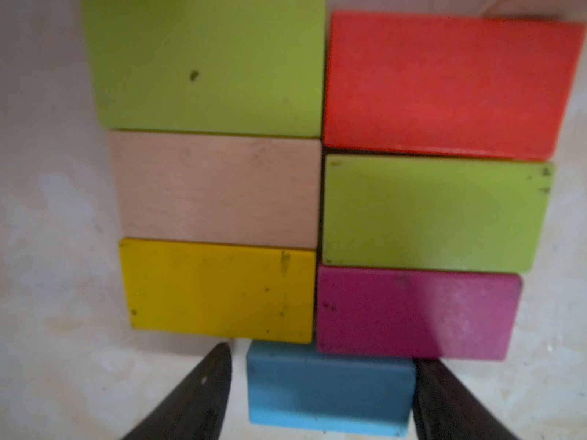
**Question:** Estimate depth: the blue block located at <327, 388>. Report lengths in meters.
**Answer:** 0.084 m

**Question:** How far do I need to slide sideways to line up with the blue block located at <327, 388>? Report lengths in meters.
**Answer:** right by 0.003 m

